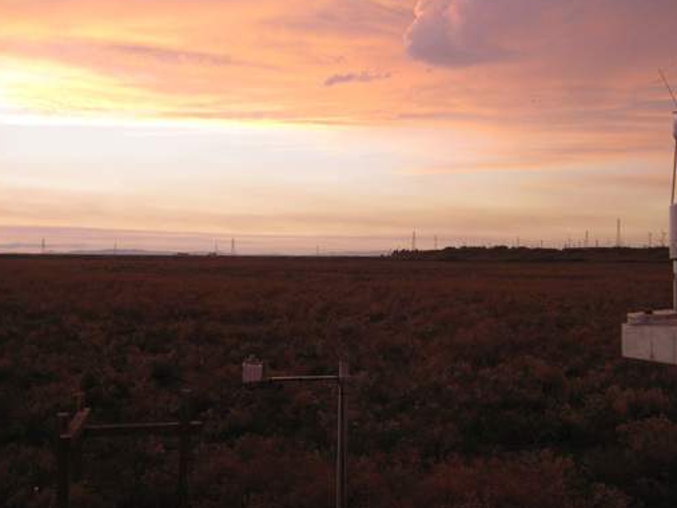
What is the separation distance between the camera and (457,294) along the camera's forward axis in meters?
34.4

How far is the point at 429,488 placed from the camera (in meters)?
7.50

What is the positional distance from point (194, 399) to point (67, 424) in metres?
5.24

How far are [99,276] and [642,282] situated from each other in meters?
37.5

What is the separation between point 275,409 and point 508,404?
379cm

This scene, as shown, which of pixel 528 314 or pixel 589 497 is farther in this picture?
pixel 528 314

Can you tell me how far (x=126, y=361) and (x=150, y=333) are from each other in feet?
13.0

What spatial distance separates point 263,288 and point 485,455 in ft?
95.0

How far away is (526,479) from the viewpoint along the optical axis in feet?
25.4

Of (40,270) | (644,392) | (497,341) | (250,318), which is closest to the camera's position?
(644,392)

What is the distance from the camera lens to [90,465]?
8.64 metres

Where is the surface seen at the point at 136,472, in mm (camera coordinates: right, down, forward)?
(-2295, 2489, 8446)

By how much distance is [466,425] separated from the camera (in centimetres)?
1060

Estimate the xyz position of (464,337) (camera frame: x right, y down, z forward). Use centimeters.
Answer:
(307, 204, 1767)

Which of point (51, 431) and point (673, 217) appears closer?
point (673, 217)

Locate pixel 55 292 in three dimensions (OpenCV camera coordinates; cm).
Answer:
(-1248, 168, 3268)

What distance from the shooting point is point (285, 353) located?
16480mm

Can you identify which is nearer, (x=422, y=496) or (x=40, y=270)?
(x=422, y=496)

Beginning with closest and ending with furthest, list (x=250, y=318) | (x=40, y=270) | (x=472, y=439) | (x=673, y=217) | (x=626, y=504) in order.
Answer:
(x=673, y=217), (x=626, y=504), (x=472, y=439), (x=250, y=318), (x=40, y=270)

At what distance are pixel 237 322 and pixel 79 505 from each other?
14.8 m

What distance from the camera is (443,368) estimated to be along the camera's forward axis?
14.4 meters

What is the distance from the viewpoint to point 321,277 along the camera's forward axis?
5638 cm

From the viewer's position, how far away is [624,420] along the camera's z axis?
10.8m
